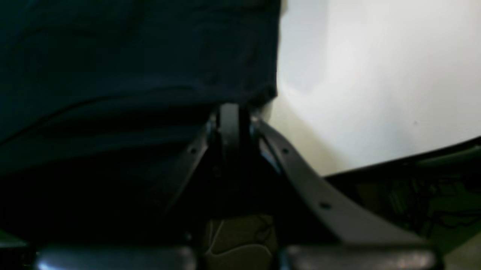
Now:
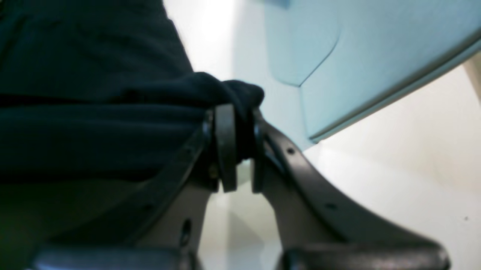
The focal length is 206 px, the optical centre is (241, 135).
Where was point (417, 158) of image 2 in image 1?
out of view
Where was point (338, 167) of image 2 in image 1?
out of view
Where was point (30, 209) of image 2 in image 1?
out of view
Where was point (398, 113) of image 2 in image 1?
out of view
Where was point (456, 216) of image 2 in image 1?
out of view
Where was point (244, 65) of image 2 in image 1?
out of view
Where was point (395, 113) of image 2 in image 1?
out of view
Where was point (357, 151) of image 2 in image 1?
out of view
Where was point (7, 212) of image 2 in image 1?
out of view
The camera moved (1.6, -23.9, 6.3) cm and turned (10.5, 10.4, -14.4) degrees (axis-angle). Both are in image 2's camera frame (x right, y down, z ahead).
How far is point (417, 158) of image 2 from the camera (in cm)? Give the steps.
Same point in image 1: out of view, so can't triangulate
Depth ≈ 42.4 cm
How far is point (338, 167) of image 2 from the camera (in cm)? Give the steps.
Same point in image 1: out of view, so can't triangulate
Depth ≈ 33.4 cm
